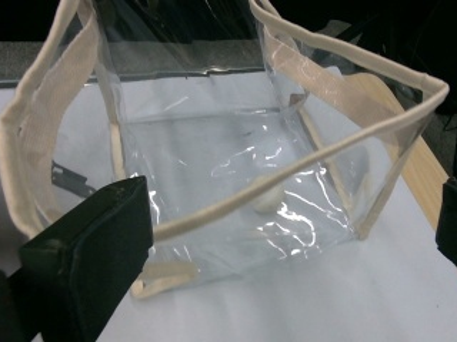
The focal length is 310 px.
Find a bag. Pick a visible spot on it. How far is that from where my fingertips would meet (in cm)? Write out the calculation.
Where the fingertips would meet: pixel (292, 188), depth ≈ 11.2 cm
Bag: pixel (267, 146), depth ≈ 39.4 cm
Forward = object depth - fingertip depth = 39.4 - 11.2 = 28.2 cm
Right of the fingertips ≈ -0.9 cm
Down from the fingertips ≈ -3.8 cm
Total distance = √(forward² + right² + down²) = √(28.2² + (-0.9)² + (-3.8)²) = 28.5 cm
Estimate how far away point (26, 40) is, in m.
1.237
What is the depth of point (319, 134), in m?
0.420
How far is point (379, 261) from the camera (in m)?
0.341
